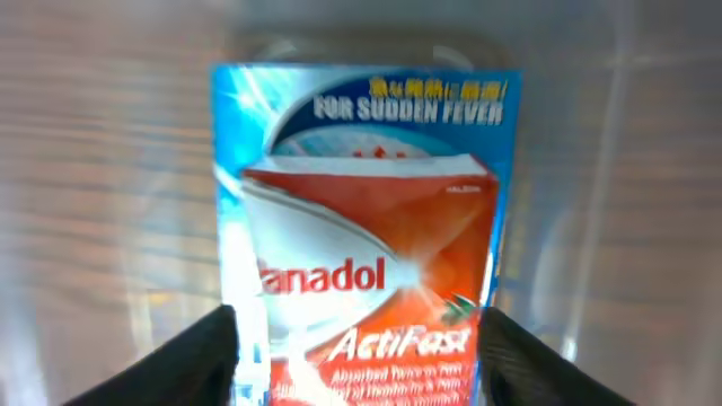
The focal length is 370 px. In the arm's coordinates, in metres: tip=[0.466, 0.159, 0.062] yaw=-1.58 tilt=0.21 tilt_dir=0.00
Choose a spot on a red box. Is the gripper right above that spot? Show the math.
Red box: at (372, 259)
Spot straight below the gripper: (357, 307)
Error right in the picture ≈ 0.005 m
Error up in the picture ≈ 0.015 m
Picture right, in the arm's axes = (cos(yaw), sin(yaw)) = (cos(-1.58), sin(-1.58)) = (-0.009, -1.000)
Picture up, in the arm's axes = (-sin(yaw), cos(yaw)) = (1.000, -0.009)
Move = error right × picture right + error up × picture up = 0.005 × (-0.009, -1.000) + 0.015 × (1.000, -0.009) = (0.015, -0.005) m
New position = tip + move = (0.466, 0.159) + (0.015, -0.005) = (0.481, 0.154) m
Distance to move = √(0.015² + (-0.005)²) = 0.016 m
Lined up (within 0.02 m)? 0.016 < 0.02, so yes
